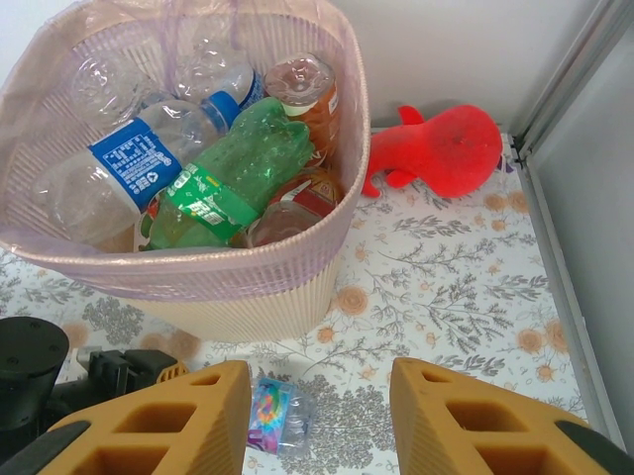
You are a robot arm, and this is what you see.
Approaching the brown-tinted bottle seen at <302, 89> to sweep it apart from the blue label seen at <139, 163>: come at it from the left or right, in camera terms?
left
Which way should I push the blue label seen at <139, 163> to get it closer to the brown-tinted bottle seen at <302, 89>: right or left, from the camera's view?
right
